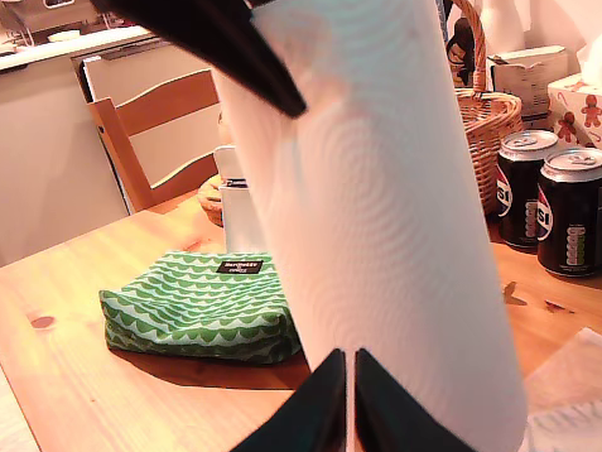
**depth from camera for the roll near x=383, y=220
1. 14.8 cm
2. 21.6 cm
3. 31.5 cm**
2

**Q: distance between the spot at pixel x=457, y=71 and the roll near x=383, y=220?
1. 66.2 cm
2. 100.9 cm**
1

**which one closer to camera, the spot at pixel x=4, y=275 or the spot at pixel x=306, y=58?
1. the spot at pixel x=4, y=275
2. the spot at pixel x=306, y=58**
2

